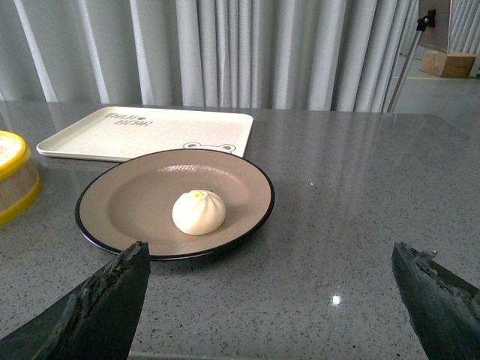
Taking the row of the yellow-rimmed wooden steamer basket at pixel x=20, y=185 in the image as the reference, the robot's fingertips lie below it.
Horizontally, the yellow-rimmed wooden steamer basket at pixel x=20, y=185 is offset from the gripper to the left.
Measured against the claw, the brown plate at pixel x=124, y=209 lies left.
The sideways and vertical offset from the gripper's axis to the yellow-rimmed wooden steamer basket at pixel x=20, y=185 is 0.293m to the left and 0.124m down.
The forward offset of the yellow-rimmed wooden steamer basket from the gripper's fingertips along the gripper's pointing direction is 0.253m.
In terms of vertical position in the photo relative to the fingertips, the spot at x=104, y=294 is further down.
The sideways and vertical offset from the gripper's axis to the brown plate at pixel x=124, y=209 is 0.148m to the left and 0.136m down.
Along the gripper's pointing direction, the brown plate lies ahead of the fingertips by 0.218m.
